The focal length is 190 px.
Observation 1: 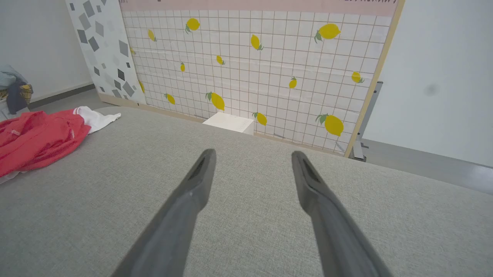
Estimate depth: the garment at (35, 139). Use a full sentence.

Seen from the camera, the garment at (35, 139) lies at a depth of 32 centimetres.

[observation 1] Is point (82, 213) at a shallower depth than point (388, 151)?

Yep

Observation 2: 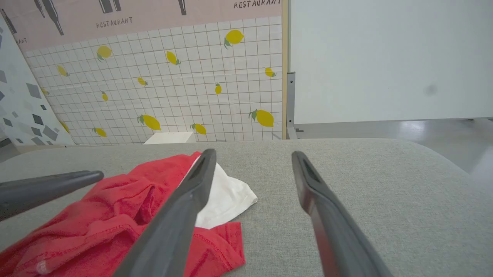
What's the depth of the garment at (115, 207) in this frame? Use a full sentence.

In camera coordinates, the garment at (115, 207) has a depth of 20 centimetres.

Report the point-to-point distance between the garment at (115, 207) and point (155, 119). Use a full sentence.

The garment at (115, 207) and point (155, 119) sit about 87 centimetres from each other.

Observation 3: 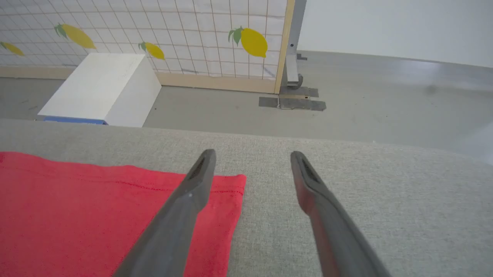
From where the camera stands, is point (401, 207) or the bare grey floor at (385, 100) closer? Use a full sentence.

Comparing point (401, 207) and the bare grey floor at (385, 100), the smaller distance from the camera belongs to point (401, 207).

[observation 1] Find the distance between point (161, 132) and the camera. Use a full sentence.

In camera coordinates, point (161, 132) has a depth of 43 centimetres.

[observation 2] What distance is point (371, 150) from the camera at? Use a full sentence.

Point (371, 150) lies at roughly 36 centimetres from the camera.

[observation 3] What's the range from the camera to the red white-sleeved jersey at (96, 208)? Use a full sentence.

The red white-sleeved jersey at (96, 208) lies at roughly 16 centimetres from the camera.

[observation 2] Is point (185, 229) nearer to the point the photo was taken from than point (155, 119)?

Yep

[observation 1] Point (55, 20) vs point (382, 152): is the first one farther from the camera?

Yep

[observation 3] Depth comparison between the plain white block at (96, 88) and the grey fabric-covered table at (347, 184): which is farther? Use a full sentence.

Of the pair the plain white block at (96, 88) and the grey fabric-covered table at (347, 184), the one farther out is the plain white block.

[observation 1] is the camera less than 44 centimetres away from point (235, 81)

Nope

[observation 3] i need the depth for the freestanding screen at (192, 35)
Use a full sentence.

The freestanding screen at (192, 35) appears at a camera distance of 58 centimetres.

